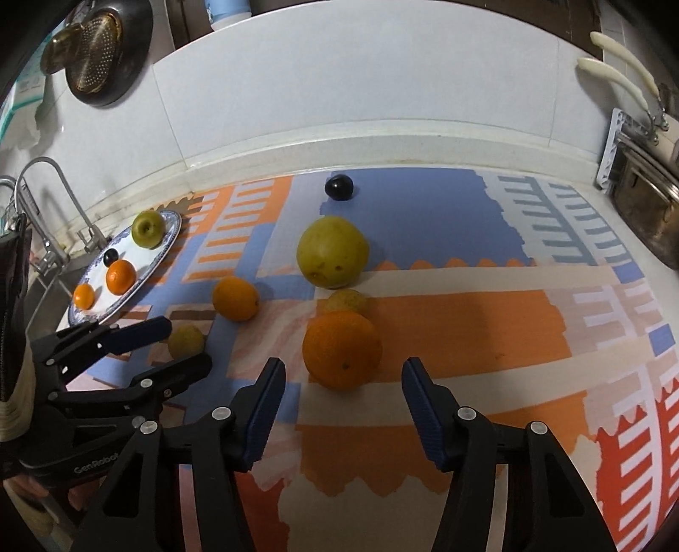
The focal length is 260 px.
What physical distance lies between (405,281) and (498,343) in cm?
8.0

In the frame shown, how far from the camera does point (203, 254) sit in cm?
24.3

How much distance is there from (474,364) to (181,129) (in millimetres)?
466

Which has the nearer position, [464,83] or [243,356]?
[243,356]

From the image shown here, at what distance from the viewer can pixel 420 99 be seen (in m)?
0.263

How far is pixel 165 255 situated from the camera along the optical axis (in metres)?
0.233

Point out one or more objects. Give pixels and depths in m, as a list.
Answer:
- patterned mat (467, 322): 0.158 m

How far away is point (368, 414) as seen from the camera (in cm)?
13.0

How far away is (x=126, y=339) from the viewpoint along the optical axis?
0.438ft

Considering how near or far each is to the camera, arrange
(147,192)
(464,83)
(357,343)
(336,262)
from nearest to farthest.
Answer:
(357,343) < (336,262) < (464,83) < (147,192)

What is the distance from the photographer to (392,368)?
0.478 ft

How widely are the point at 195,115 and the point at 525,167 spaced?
0.503m

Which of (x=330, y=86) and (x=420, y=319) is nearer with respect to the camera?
(x=420, y=319)

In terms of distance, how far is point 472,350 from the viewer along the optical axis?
0.476ft

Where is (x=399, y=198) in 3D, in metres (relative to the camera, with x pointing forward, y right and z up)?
(0.261, 0.060, 0.100)

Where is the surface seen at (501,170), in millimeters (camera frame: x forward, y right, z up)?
(289, 222, 170)

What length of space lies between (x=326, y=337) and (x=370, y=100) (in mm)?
312

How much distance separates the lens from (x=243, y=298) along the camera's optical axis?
166 mm
